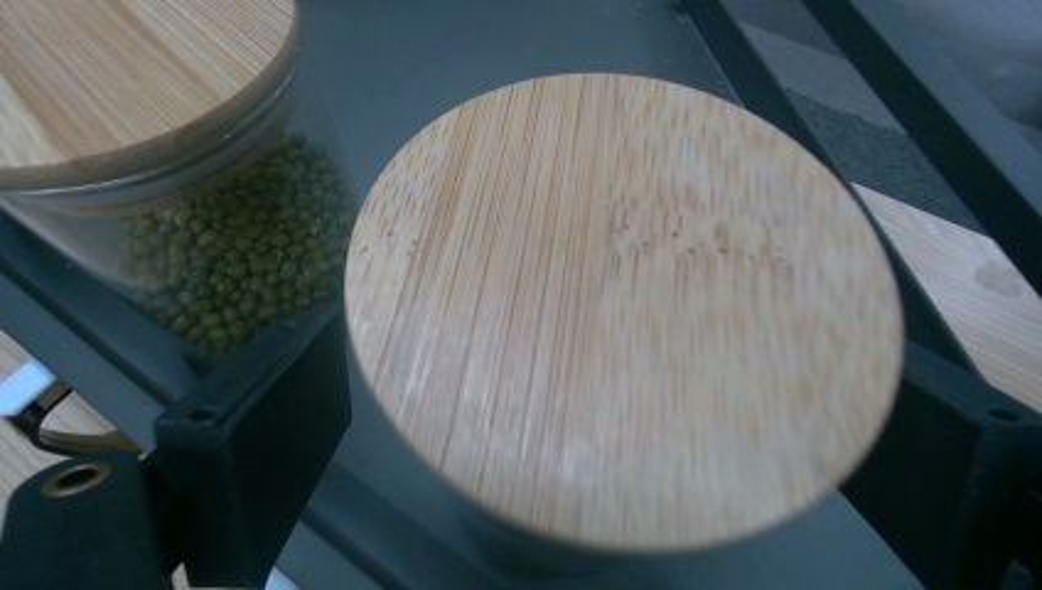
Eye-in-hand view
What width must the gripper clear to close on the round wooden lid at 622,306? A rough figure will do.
Probably around 66 mm.

